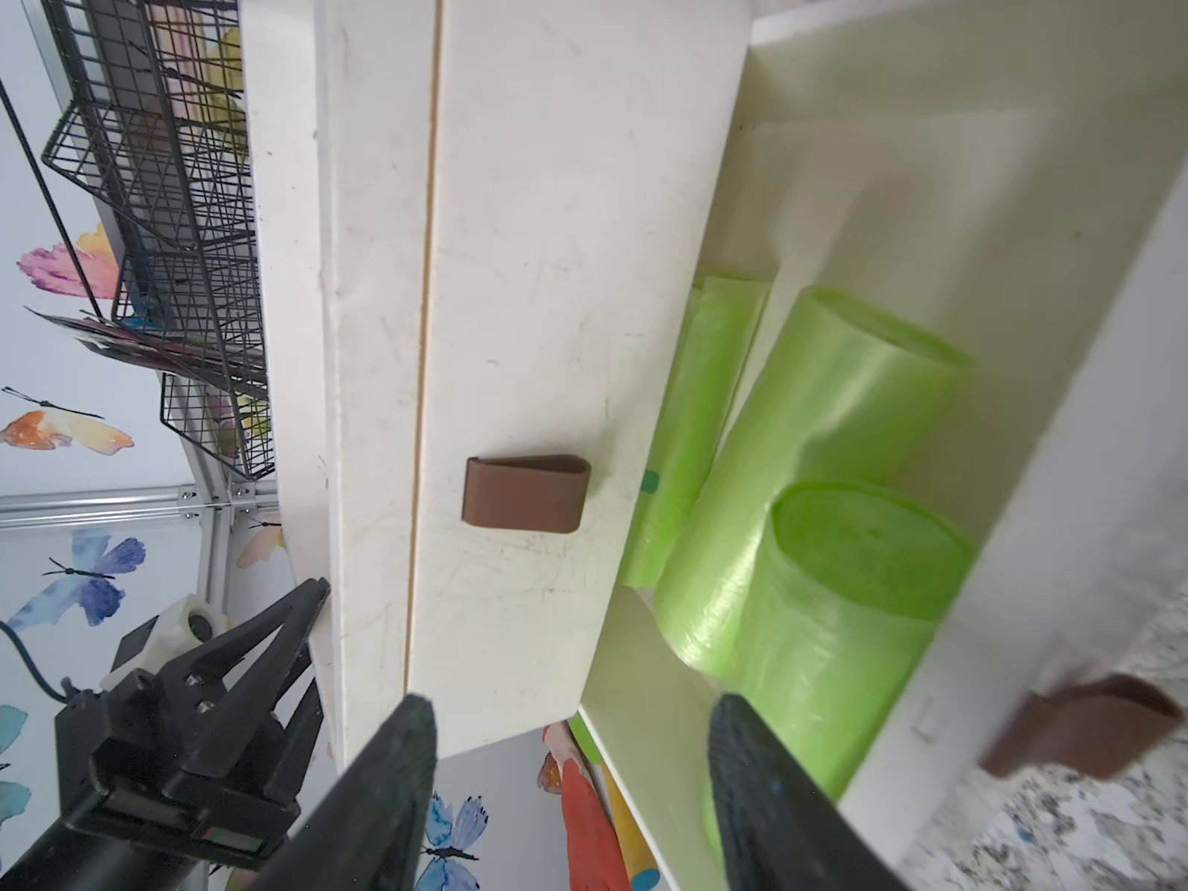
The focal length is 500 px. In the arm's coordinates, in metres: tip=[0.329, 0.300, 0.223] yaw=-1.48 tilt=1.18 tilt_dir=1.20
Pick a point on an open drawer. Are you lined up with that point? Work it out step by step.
Open drawer: pixel (1090, 402)
Spot straight below the gripper: (803, 660)
Gap right in the picture ≈ 0.048 m
Gap up in the picture ≈ 0.058 m
Picture right, in the arm's axes = (cos(yaw), sin(yaw)) = (cos(-1.48), sin(-1.48)) = (0.091, -0.996)
Picture up, in the arm's axes = (-sin(yaw), cos(yaw)) = (0.996, 0.091)
Move = gap right * picture right + gap up * picture up = 0.048 * (0.091, -0.996) + 0.058 * (0.996, 0.091) = (0.062, -0.043) m
New position = tip + move = (0.329, 0.300) + (0.062, -0.043) = (0.391, 0.257) m
Distance to move = sqrt(0.062^2 + (-0.043)^2) = 0.075 m
Lined up (within 0.02 m)? 0.075 >= 0.02, so no
